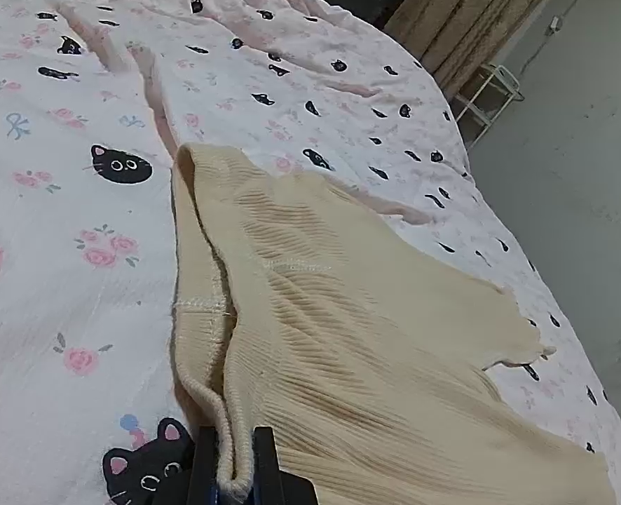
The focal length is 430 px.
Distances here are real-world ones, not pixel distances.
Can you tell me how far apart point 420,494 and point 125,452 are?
0.362ft

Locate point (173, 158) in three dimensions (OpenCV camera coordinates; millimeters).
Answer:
(-80, -59, 248)

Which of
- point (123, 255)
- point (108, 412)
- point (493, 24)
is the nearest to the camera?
point (108, 412)

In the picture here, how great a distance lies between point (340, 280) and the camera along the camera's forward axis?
0.22 m

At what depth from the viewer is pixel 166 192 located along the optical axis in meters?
0.20

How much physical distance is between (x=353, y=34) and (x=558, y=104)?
53.21 inches

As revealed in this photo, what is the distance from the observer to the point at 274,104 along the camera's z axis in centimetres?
45.9

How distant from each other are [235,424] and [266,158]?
22.9 centimetres

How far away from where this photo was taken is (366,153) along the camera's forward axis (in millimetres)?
549

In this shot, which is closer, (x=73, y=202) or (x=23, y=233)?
(x=23, y=233)

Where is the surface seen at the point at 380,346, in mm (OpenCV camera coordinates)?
(33, 42, 194)

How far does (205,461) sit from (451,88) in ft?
7.30

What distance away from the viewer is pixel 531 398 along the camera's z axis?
31.1 cm

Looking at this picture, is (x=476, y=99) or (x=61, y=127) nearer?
(x=61, y=127)

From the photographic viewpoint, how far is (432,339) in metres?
0.25

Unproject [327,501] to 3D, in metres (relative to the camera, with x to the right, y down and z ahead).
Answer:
(0.008, 0.078, 0.121)

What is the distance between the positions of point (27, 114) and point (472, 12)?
7.378 feet

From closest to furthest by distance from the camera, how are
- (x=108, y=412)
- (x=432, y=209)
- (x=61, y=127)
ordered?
(x=108, y=412)
(x=61, y=127)
(x=432, y=209)

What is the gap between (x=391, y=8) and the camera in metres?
1.97

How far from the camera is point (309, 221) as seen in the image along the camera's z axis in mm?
245

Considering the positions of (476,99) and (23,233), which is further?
(476,99)

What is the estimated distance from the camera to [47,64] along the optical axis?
0.27m

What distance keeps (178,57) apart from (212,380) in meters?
0.42
